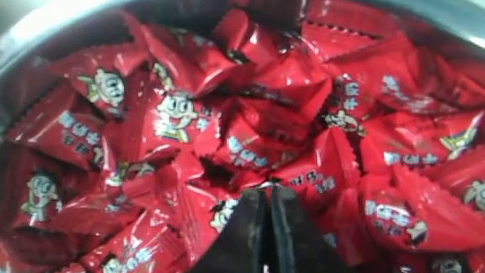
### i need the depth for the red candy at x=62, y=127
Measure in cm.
Approximately 13.8 centimeters.

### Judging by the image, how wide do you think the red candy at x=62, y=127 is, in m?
Approximately 0.025 meters.

